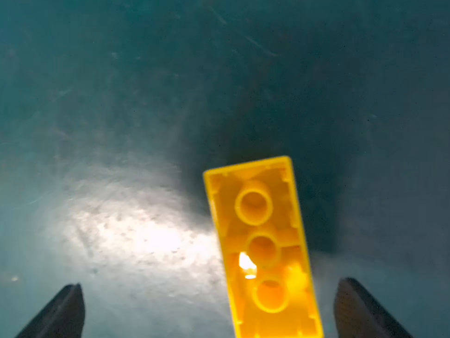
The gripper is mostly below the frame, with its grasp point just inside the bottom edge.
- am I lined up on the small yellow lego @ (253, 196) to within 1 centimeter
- Nope
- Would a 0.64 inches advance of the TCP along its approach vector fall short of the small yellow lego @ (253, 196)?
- Yep
